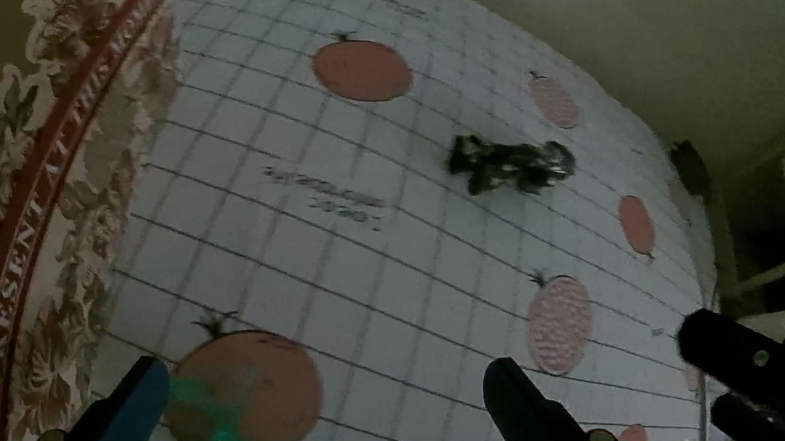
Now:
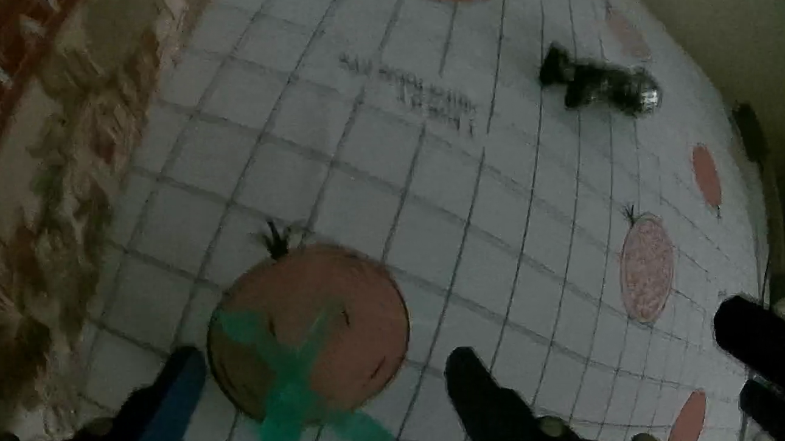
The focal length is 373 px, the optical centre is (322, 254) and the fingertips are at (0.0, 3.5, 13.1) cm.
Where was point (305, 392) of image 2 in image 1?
[236, 439]
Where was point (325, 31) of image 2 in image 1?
[255, 145]
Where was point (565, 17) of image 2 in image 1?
[484, 98]
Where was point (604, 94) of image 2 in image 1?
[510, 175]
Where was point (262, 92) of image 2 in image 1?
[203, 203]
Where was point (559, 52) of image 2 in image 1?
[464, 141]
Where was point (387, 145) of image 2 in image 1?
[301, 245]
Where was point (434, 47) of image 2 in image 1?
[349, 151]
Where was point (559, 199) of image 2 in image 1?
[462, 274]
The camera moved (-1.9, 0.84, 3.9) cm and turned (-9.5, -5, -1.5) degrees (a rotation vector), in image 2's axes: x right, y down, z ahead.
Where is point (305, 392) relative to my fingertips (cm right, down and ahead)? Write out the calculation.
Match in image 1: (236, 439)
Lens distortion: too large to triangulate
Depth ≈ 12.2 cm
Right of the camera ≈ -0.6 cm
Down from the camera ≈ 4.7 cm
From the fingertips = (right, down, depth) − fingertips = (-0.6, 4.7, 12.2) − (0.0, 3.5, 13.1) = (-0.6, 1.2, -0.9) cm
Between the fingers? yes
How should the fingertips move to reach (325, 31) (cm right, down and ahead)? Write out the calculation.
Match in image 1: (255, 145)
Lens distortion: too large to triangulate
Depth ≈ 14.5 cm
Right of the camera ≈ 0.1 cm
Down from the camera ≈ -10.0 cm
From the fingertips = (right, down, depth) − fingertips = (0.1, -10.0, 14.5) − (0.0, 3.5, 13.1) = (0.1, -13.5, 1.4) cm
Between the fingers? no
